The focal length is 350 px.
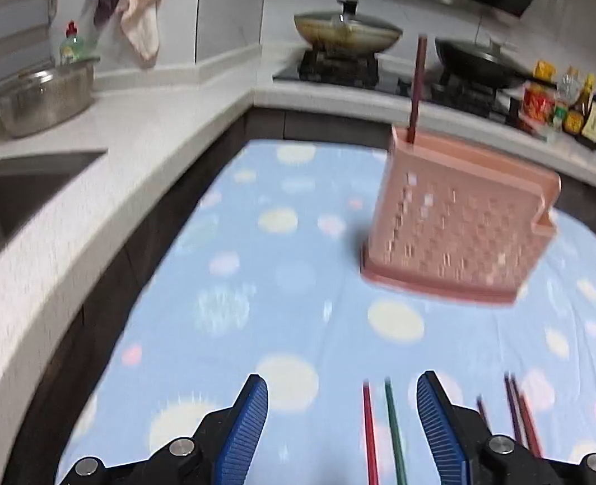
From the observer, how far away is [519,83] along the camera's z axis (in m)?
0.777

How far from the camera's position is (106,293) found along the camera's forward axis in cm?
31.0

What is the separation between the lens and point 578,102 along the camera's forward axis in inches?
34.71

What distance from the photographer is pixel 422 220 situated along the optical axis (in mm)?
287

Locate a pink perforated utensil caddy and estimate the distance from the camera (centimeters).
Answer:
(457, 227), 28.1 centimeters

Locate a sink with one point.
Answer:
[4,194]

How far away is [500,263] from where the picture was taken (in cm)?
29.8

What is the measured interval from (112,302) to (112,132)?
318mm

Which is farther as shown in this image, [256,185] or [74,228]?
[256,185]

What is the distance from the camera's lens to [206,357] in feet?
0.848

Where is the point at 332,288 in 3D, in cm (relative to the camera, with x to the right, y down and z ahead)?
(3.3, 4.4, 32.8)

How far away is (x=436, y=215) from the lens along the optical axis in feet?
0.922

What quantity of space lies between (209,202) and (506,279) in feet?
1.189

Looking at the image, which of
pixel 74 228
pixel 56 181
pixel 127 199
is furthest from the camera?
pixel 56 181

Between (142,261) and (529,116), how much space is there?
127.3 centimetres

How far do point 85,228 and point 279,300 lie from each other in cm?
20.2

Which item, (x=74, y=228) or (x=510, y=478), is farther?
(x=74, y=228)

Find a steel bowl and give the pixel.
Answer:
(46, 96)

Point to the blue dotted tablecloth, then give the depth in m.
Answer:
(284, 283), 0.327 m

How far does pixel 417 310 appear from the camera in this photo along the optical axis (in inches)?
12.31

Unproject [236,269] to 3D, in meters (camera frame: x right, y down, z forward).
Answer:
(-0.061, 0.026, 0.337)
